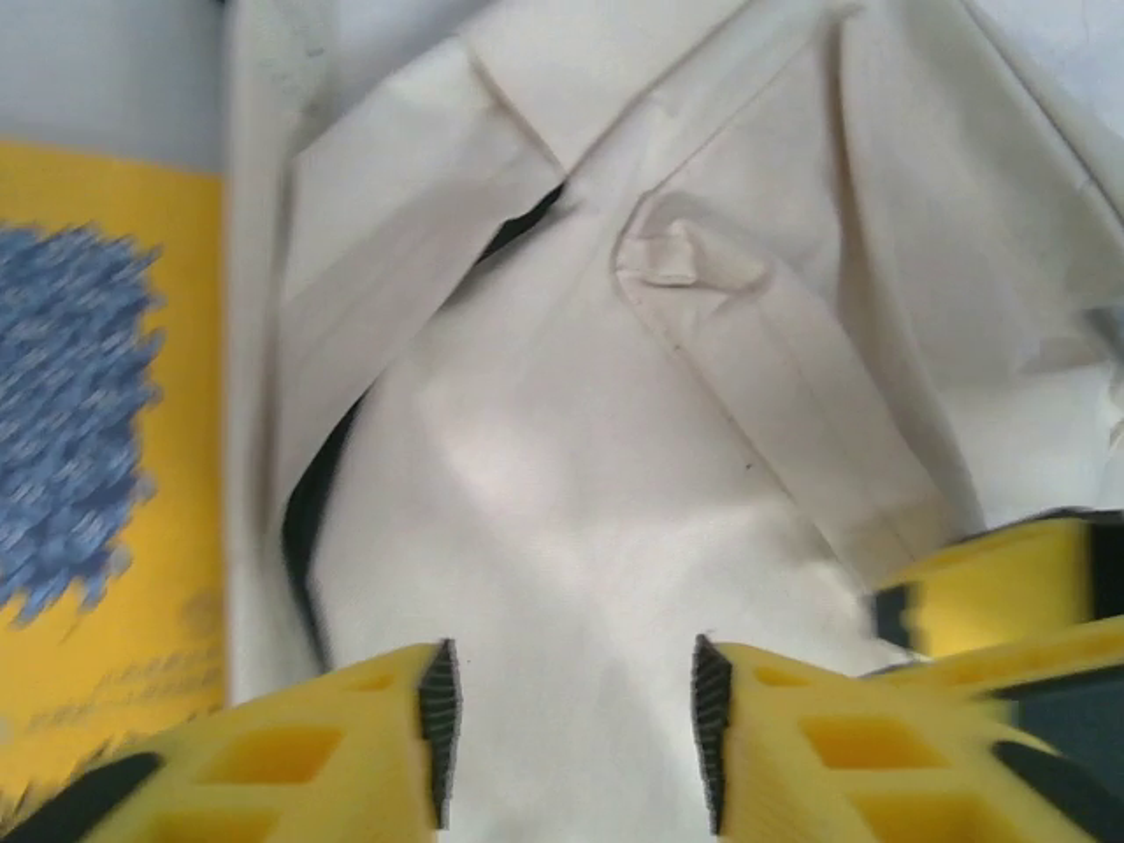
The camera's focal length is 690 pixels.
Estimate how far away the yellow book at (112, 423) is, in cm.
15.6
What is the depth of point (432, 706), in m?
0.081
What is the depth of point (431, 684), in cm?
8.0
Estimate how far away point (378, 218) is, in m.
0.190
